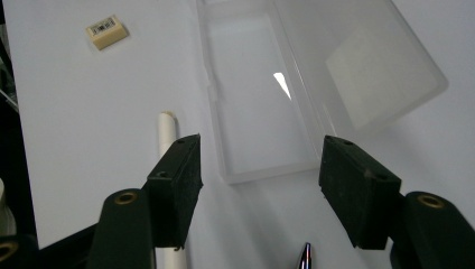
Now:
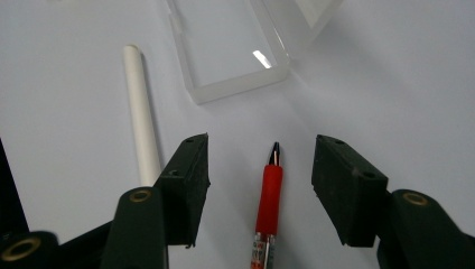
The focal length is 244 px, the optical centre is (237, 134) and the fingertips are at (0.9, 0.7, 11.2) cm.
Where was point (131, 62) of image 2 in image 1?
[165, 131]
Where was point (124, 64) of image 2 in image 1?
[158, 133]
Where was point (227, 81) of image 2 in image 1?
[262, 169]
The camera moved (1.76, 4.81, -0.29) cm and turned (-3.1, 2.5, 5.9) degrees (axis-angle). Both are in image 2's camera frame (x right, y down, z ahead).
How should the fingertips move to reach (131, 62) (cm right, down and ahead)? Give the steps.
Same point in image 1: (165, 131)
Lens distortion: small
With the camera's turn undone = (165, 131) rotated by (3.1, -2.5, -5.9) degrees = (153, 126)
Disparity in y = 126 - 62 = 64 px
Pixels from centre = 126 - 134 = -8 px
Depth = (focal length * move down - pixels from centre * move ahead) / disparity = (244 * 4.81 - (-8) * (-0.29)) / 64 = (1173.64 - 2.32) / 64 = 1171.32 / 64 = 18.3 cm
Right of the camera = (x - centre x) * depth / focal length = (131 - 237) * 18.3 / 244 = -8.0 cm
Down from the camera = (y - centre y) * depth / focal length = (62 - 134) * 18.3 / 244 = -5.4 cm
From the fingertips = (right, down, depth) - fingertips = (-8.0, -5.4, 18.3) - (0.9, 0.7, 11.2) = (-8.9, -6.1, 7.1) cm
Is that point where the fingertips would close? no
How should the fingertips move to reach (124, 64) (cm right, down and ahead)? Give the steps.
Same point in image 1: (158, 133)
Lens distortion: small
With the camera's turn undone = (158, 133) rotated by (3.1, -2.5, -5.9) degrees = (146, 129)
Disparity in y = 129 - 64 = 65 px
Pixels from centre = 129 - 134 = -5 px
Depth = (focal length * move down - pixels from centre * move ahead) / disparity = (244 * 4.81 - (-5) * (-0.29)) / 65 = (1173.64 - 1.45) / 65 = 1172.19 / 65 = 18.0 cm
Right of the camera = (x - centre x) * depth / focal length = (124 - 237) * 18.0 / 244 = -8.3 cm
Down from the camera = (y - centre y) * depth / focal length = (64 - 134) * 18.0 / 244 = -5.2 cm
From the fingertips = (right, down, depth) - fingertips = (-8.3, -5.2, 18.0) - (0.9, 0.7, 11.2) = (-9.2, -5.9, 6.8) cm
Is that point where the fingertips would close? no
